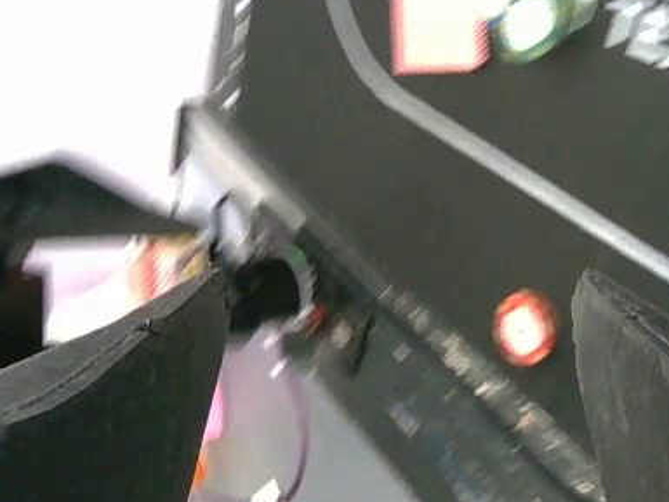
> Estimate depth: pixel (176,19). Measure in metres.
0.756 metres
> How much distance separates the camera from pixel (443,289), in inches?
18.8 inches
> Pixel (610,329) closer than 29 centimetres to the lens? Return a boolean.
true
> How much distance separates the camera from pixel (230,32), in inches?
27.5 inches
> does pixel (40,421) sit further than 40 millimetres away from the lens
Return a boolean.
true
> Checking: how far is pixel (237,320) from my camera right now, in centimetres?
56.7 centimetres
